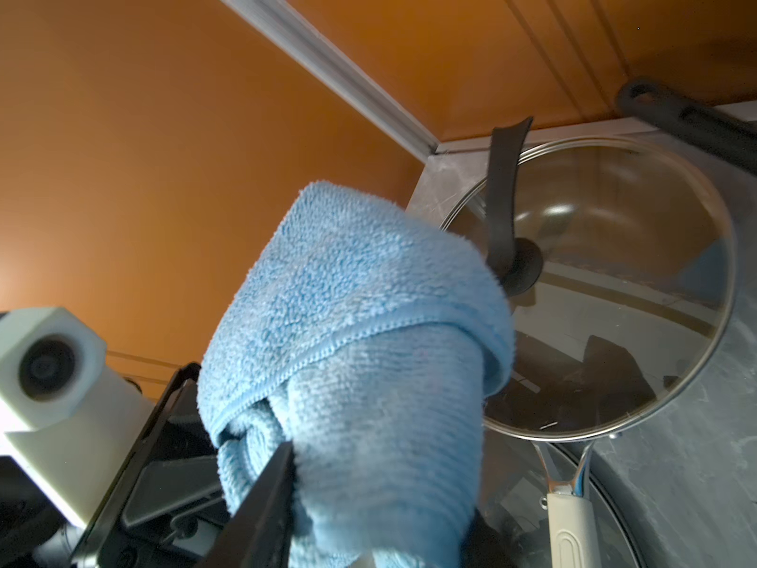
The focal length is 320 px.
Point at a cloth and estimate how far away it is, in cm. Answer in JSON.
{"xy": [359, 353], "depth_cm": 8.5}
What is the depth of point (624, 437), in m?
0.308
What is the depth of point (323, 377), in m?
0.086
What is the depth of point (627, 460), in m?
0.301
